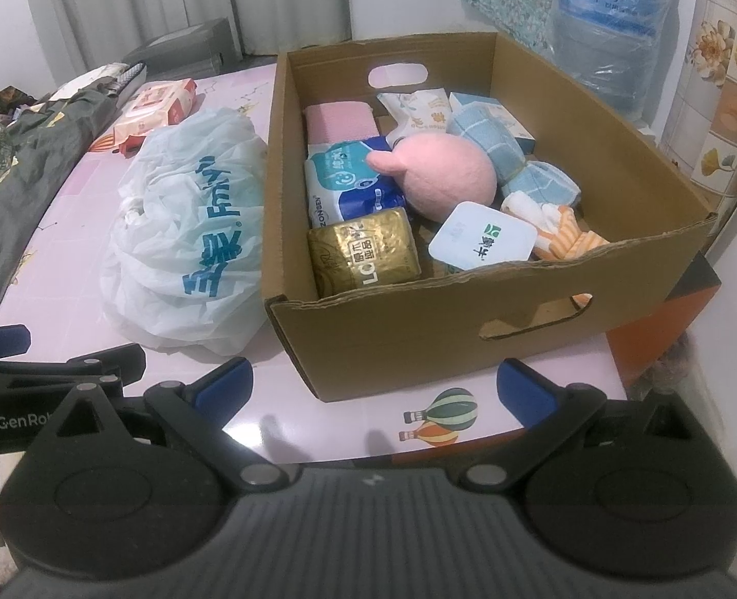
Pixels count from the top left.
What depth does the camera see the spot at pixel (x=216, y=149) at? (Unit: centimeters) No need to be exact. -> I'd estimate 28 cm.
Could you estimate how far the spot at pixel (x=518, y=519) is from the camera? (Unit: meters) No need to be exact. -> I'd estimate 0.05 m.
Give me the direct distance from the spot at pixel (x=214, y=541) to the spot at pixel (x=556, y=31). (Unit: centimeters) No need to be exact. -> Roughly 90 cm in a straight line.
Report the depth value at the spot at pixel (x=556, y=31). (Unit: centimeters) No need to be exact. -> 58 cm, roughly.
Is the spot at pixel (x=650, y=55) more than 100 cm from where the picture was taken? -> No.
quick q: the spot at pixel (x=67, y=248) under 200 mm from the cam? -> No.
